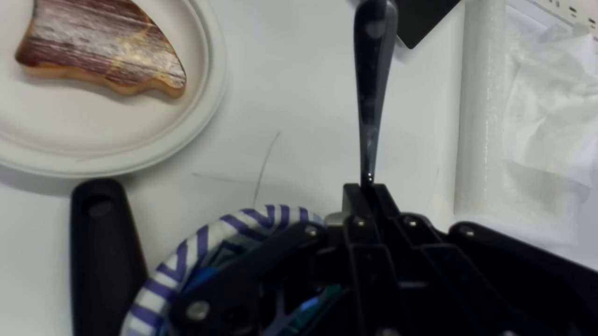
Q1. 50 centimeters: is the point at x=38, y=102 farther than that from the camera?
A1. nope

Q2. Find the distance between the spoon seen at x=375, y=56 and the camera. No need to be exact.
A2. about 14 centimeters

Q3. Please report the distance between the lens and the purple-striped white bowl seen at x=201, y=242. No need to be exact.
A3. about 15 centimeters

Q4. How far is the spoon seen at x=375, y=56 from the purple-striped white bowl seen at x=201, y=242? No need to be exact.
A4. about 11 centimeters

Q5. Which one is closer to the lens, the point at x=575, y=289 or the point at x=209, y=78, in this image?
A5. the point at x=575, y=289

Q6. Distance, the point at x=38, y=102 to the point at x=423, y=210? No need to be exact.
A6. about 27 centimeters

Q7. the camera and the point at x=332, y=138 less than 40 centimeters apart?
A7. yep

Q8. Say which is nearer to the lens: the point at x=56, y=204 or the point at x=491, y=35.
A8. the point at x=56, y=204

